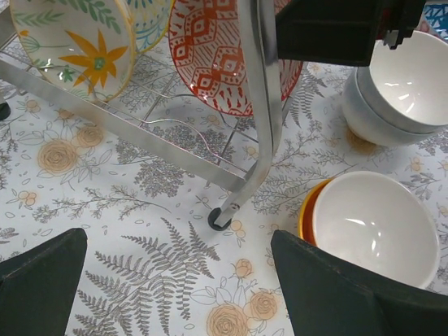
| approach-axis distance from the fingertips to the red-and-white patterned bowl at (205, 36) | 8.3 in |
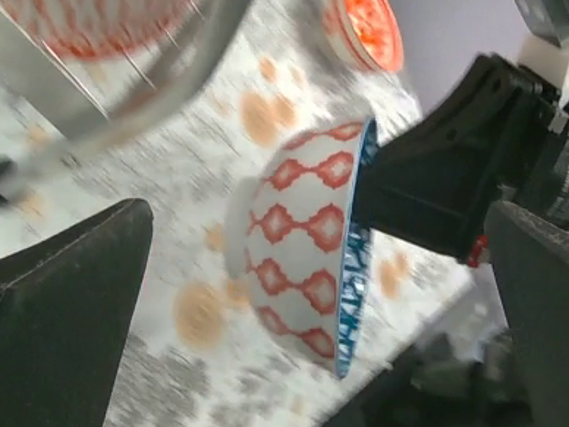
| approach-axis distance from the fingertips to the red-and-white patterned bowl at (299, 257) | 1.0 in |
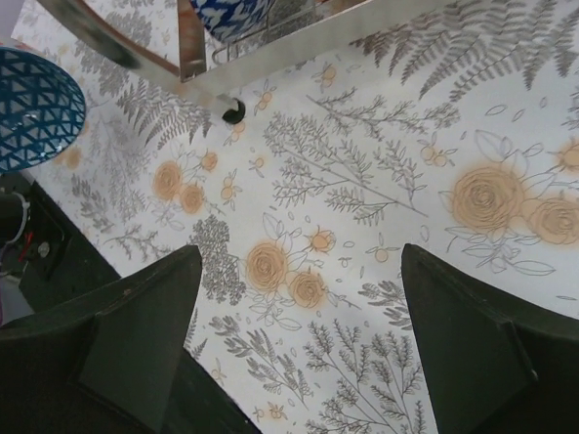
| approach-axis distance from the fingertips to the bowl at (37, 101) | 7.5 in |
